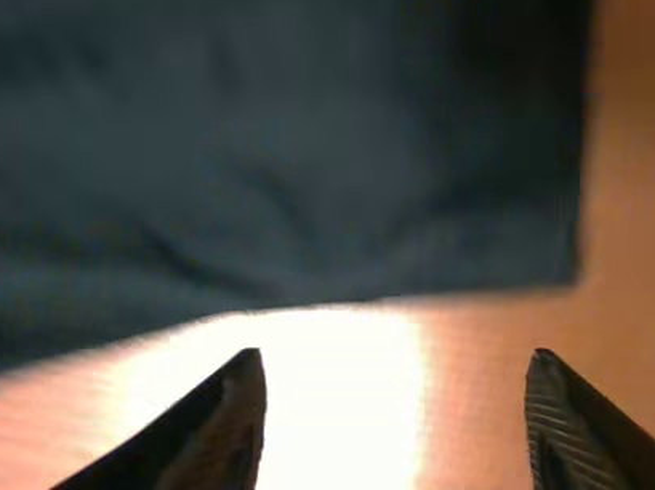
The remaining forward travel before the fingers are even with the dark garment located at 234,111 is 0.092 meters.
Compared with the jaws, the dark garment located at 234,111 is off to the left.
